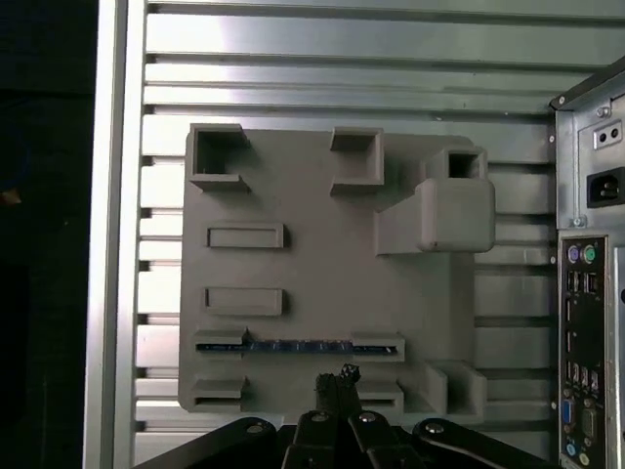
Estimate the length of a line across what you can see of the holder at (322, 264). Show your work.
Real span ≈ 21.7 cm
Edges: (182, 265), (473, 277)
Apparent span = √((473 - 182)² + (277 - 265)²) = 291 px
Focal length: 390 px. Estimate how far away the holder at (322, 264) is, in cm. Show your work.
Distance from the camera = focal length × real span / apparent span = 390 × 21.7 / 291 = 29.1 cm
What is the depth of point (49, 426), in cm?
104.8
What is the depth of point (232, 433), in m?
0.105
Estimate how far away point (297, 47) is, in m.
0.298
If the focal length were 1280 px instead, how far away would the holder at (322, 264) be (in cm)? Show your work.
Distance from the camera = focal length × real span / apparent span = 1280 × 21.7 / 291 = 95.5 cm
